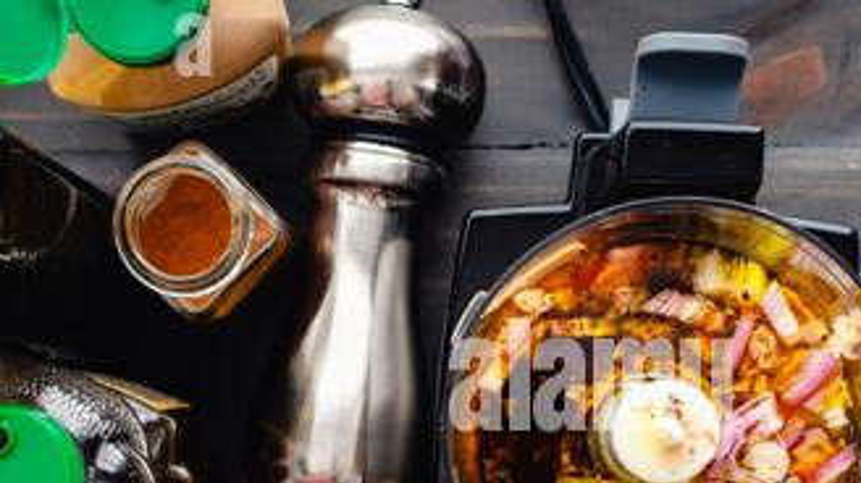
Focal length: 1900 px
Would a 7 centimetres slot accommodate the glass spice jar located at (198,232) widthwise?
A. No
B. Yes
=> B. Yes
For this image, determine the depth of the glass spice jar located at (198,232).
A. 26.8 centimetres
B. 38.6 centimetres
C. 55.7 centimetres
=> C. 55.7 centimetres
